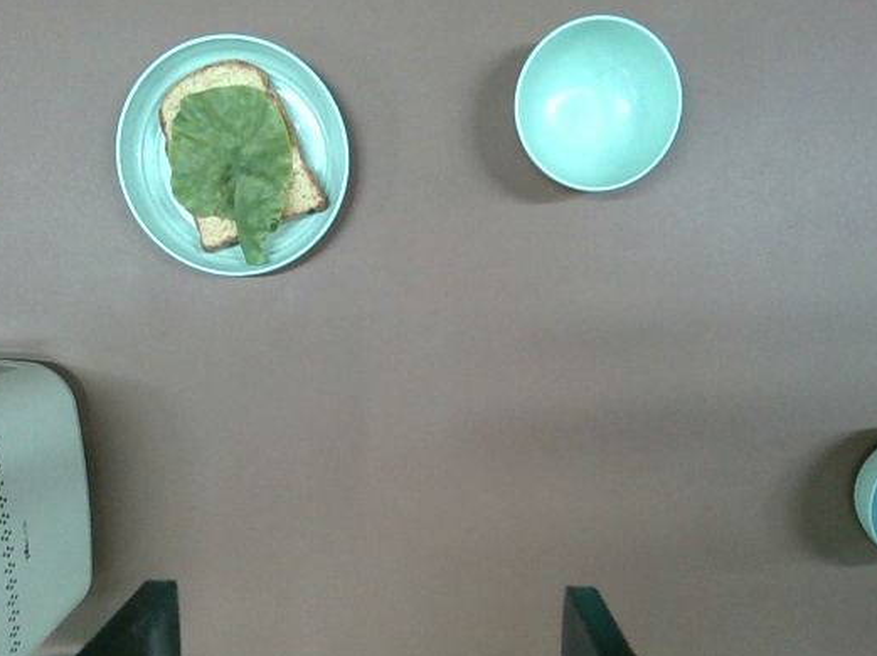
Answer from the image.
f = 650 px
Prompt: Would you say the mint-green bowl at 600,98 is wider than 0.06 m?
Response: yep

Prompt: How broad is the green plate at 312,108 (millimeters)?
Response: 199

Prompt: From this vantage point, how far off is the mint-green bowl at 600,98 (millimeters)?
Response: 560

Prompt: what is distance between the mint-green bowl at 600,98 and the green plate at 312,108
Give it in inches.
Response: 9.8

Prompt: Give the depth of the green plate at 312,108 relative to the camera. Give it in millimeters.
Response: 559

